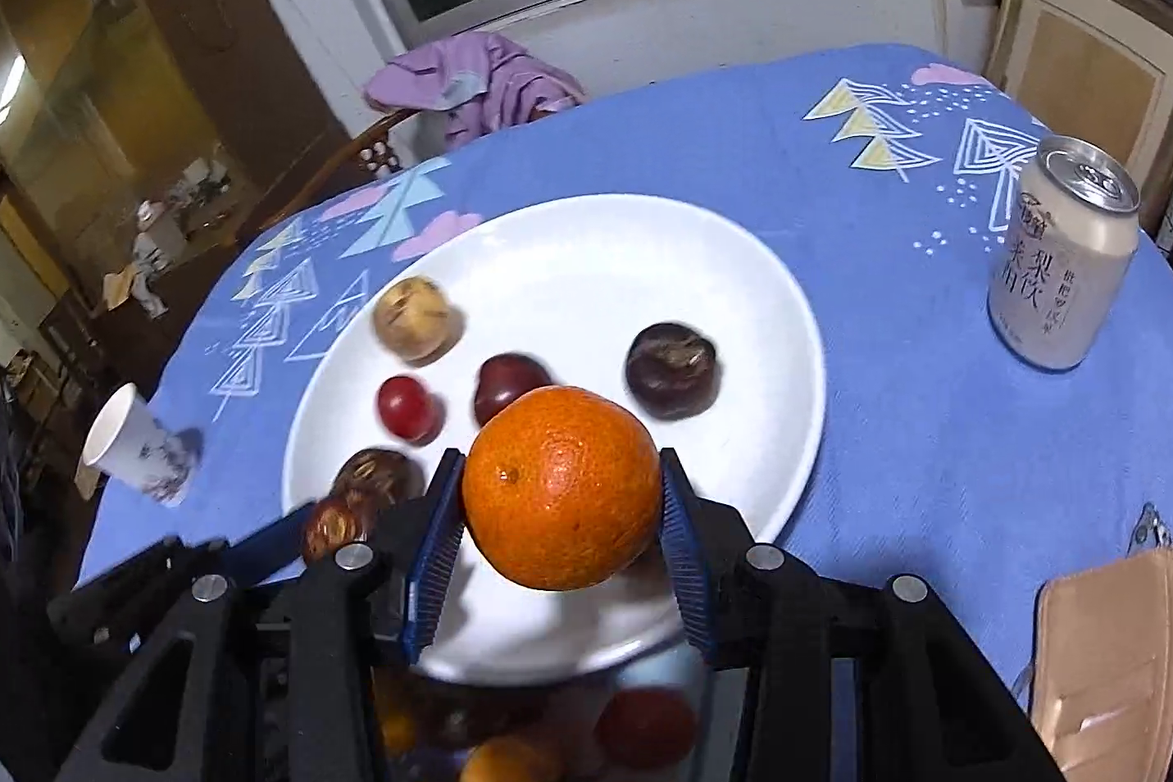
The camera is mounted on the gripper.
Operator: Do you know how wide the fruit at <561, 475> is, in millimetres? No need to be exact. Tell me briefly.
Robot: It measures about 45 mm.
Operator: How much distance separates the camera from the fruit at <561, 475>, in millimetres? No need to be exact. Tell me briefly.
Robot: Close to 102 mm.
Operator: What is the direct line distance between the fruit at <561, 475> and the white oval plate at <561, 283>, in millimetres? No need to be exact. Tell me briefly.
Robot: Around 194 mm, point to point.
